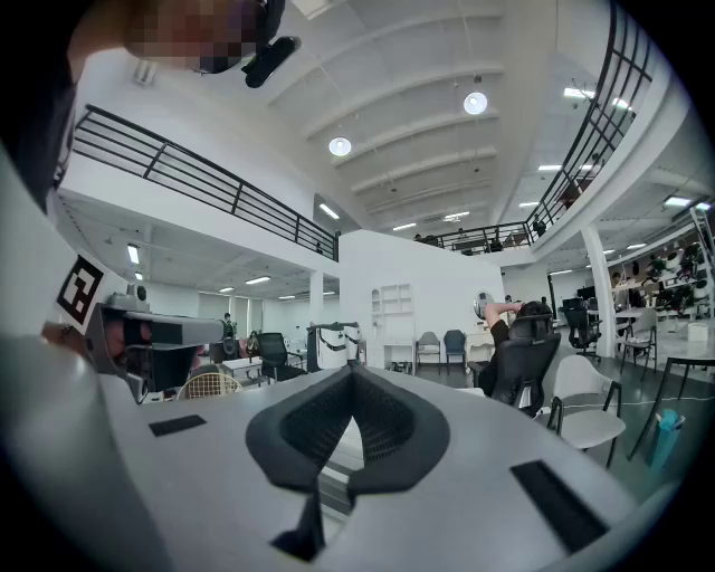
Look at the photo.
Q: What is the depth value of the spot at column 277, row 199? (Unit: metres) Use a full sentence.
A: The depth of the spot at column 277, row 199 is 3.055 metres.
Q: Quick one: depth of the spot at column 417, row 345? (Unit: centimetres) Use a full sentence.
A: The range from the camera to the spot at column 417, row 345 is 321.7 centimetres.
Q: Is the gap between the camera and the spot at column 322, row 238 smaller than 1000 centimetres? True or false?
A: true
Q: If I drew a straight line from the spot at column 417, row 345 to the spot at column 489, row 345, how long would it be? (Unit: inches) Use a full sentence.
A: The distance of the spot at column 417, row 345 from the spot at column 489, row 345 is about 56.1 inches.
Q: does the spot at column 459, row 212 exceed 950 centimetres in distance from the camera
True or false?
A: false
